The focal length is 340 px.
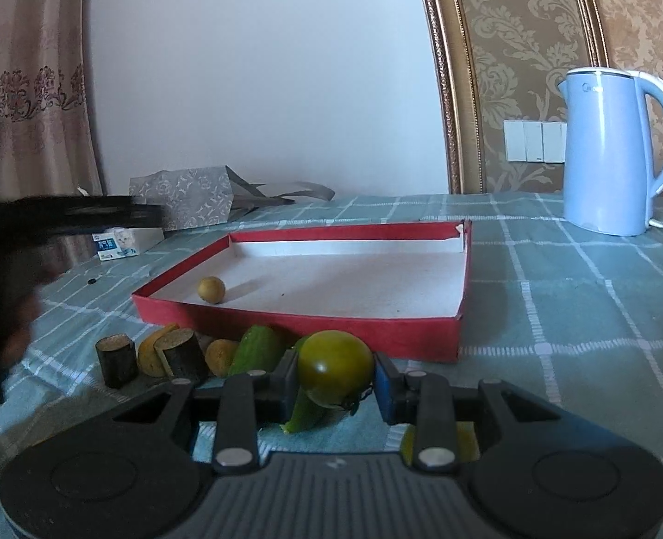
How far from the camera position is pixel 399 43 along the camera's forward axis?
27.02 inches

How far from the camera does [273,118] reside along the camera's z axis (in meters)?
0.857

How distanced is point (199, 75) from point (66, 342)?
34.37 inches

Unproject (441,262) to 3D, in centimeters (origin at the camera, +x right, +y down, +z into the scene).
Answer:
(11.2, -0.7, 34.1)

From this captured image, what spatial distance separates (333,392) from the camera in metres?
0.122

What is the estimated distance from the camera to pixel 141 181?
68.5 centimetres

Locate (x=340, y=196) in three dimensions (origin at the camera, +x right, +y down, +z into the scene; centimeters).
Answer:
(2.4, -19.0, 88.7)

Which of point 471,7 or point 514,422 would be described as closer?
point 514,422

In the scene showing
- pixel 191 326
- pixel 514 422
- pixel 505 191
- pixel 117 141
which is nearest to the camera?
pixel 514 422

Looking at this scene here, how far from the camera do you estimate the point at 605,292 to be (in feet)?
0.789

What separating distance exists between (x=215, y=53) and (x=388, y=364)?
1.033m

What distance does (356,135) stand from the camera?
812mm

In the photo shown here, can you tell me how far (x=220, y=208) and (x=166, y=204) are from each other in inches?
5.37

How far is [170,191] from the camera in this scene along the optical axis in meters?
0.667

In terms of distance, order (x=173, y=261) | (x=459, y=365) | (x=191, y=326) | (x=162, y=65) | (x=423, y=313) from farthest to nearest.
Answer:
(x=162, y=65)
(x=173, y=261)
(x=191, y=326)
(x=423, y=313)
(x=459, y=365)

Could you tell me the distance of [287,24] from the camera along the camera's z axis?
73.7cm

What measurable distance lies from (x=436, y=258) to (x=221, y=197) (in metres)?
0.459

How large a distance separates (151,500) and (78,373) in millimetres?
301

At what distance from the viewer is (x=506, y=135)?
0.622 meters

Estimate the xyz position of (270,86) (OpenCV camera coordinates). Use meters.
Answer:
(-0.163, -0.489, 0.821)

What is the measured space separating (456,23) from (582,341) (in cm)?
67.0

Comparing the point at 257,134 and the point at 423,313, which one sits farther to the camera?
the point at 257,134
